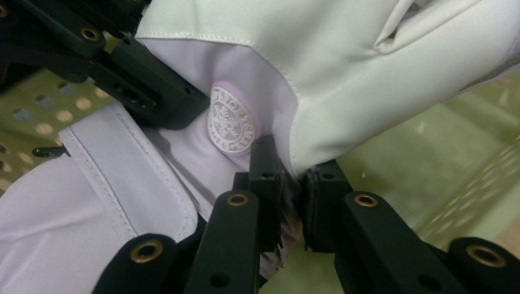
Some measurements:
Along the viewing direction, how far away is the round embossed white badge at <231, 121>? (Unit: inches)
Looks like 4.2 inches.
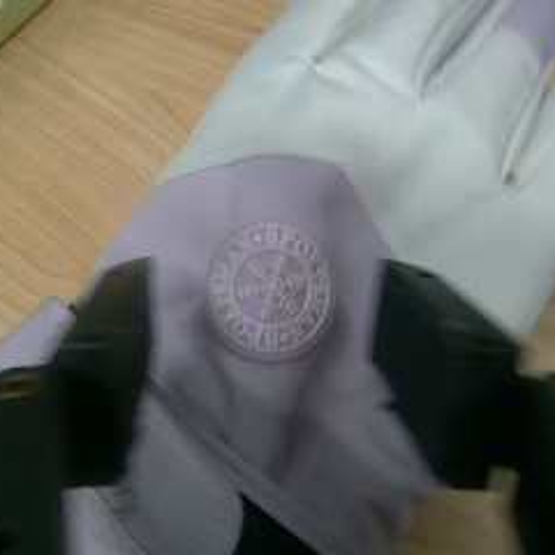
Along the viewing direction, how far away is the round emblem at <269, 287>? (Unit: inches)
Looks like 4.2 inches.
